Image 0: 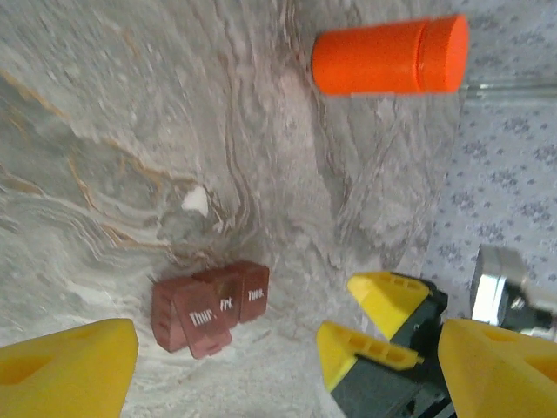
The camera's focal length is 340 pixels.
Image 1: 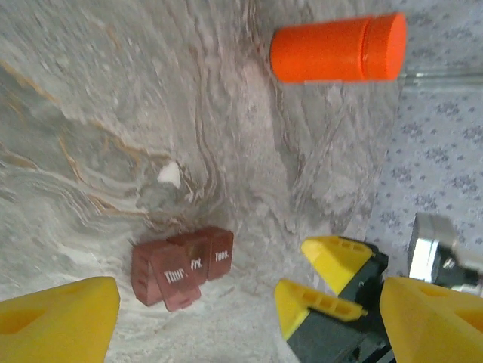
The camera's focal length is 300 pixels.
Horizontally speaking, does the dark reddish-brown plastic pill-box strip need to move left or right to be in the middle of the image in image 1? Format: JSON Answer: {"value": "right"}
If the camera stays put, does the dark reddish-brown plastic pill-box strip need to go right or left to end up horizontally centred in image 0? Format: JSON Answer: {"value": "right"}
